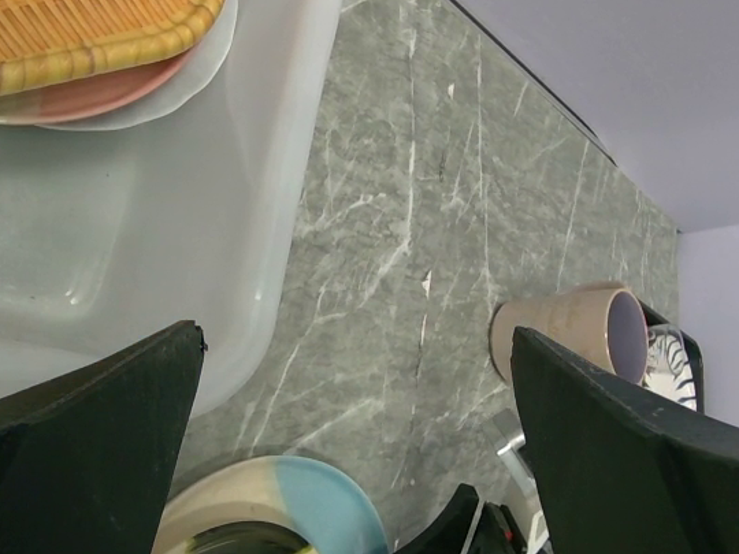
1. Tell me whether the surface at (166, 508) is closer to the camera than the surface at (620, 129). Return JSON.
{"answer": true}
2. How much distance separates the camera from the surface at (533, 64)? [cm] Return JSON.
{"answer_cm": 62.5}
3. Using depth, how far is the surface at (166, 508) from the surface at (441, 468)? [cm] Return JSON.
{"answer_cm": 23.7}
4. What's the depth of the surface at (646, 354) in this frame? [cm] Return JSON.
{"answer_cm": 47.1}
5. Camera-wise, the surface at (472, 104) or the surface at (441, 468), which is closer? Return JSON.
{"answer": "surface at (441, 468)"}
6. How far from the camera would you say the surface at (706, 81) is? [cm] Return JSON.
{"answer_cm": 59.6}
